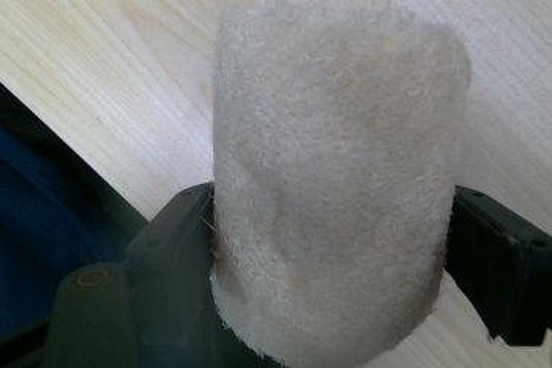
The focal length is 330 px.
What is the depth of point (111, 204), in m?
0.25
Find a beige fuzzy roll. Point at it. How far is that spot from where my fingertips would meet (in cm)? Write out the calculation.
Where the fingertips would meet: at (323, 203), depth ≈ 11.2 cm
Beige fuzzy roll: at (333, 190), depth ≈ 6.7 cm
Ahead = object depth - fingertip depth = 6.7 - 11.2 = -4.5 cm
Right of the fingertips ≈ -0.1 cm
Down from the fingertips ≈ -0.5 cm
Straight-line distance = √(ahead² + right² + down²) = √((-4.5)² + (-0.1)² + (-0.5)²) = 4.5 cm
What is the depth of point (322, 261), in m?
0.07
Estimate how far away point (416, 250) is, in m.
0.07
